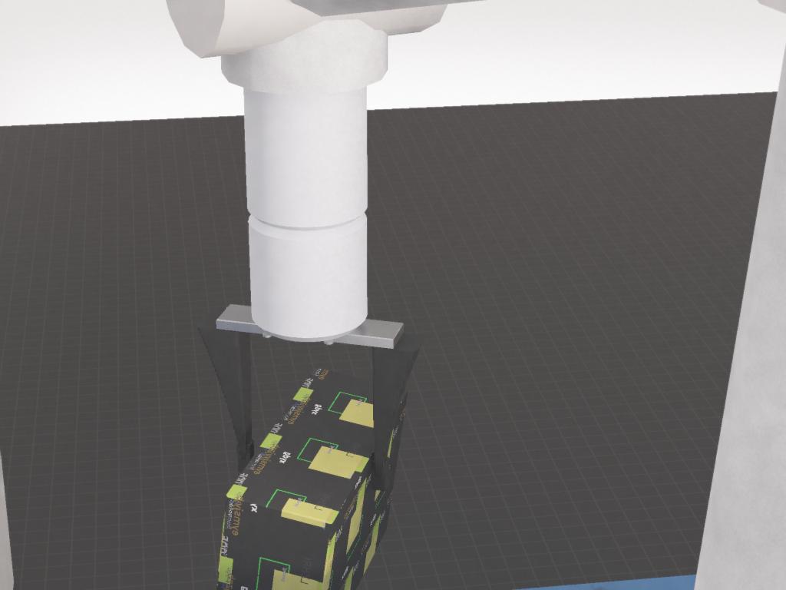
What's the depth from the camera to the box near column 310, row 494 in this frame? approximately 0.91 m
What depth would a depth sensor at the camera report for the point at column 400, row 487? approximately 2.86 m
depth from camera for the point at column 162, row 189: approximately 4.19 m
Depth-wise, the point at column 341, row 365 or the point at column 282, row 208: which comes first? the point at column 282, row 208
